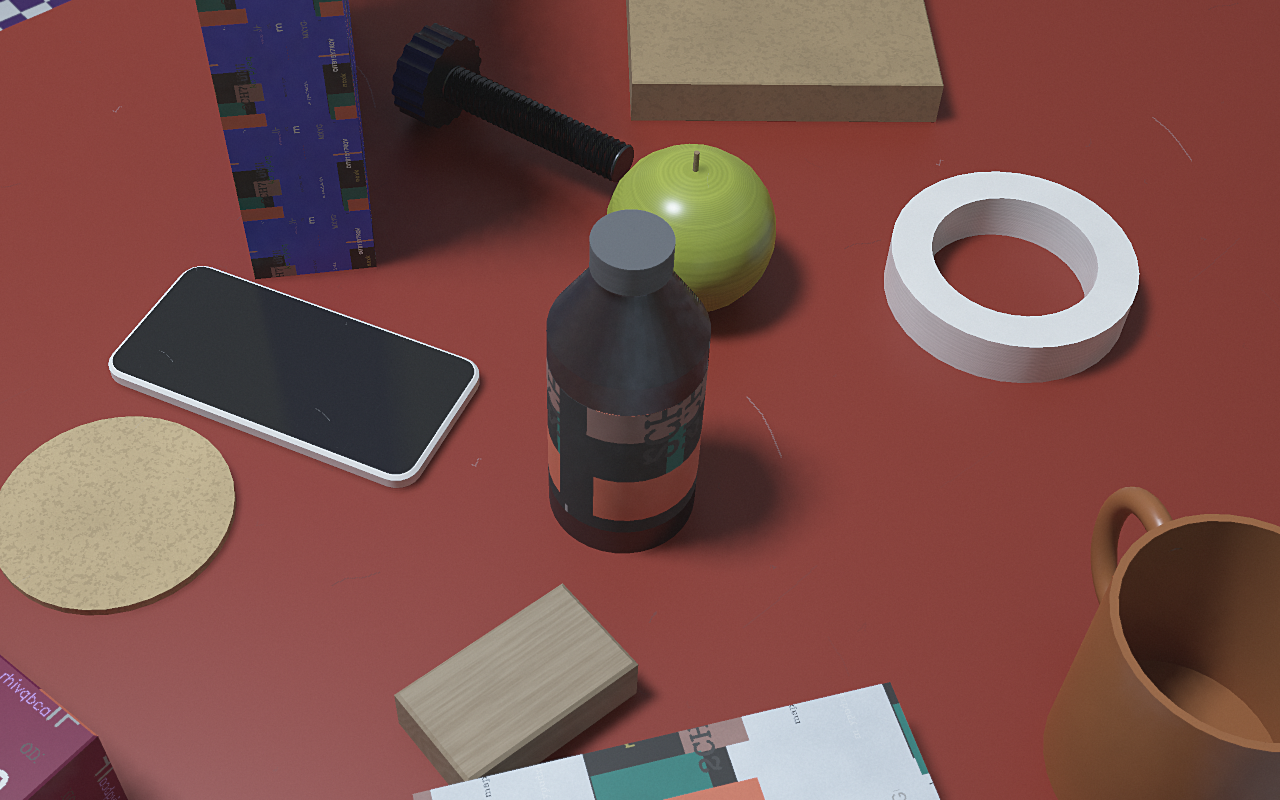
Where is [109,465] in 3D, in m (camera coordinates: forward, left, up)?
(0.673, 0.221, -0.027)

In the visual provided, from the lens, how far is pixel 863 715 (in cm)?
58.1

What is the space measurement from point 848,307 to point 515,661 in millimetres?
252

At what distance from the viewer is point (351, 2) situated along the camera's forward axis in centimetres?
88.4

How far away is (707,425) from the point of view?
2.305 ft

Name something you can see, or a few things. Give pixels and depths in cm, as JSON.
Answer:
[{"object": "coaster", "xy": [114, 515], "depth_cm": 65.7}, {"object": "mug", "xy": [1187, 649], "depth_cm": 62.0}]

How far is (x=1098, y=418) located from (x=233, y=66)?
0.398 metres

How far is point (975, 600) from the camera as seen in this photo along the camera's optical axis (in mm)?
650

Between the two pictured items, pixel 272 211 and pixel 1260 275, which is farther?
pixel 1260 275

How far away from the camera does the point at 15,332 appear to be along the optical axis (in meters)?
0.723

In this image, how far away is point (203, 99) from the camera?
0.828 m

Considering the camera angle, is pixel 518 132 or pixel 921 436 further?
pixel 518 132

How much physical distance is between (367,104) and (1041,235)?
34.5 cm

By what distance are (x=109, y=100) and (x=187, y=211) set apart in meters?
0.096

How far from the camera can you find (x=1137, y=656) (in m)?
0.627

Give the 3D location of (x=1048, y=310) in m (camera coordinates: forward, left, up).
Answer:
(0.753, -0.190, 0.042)

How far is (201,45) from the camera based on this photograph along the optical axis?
0.856 meters

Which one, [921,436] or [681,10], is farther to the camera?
[681,10]
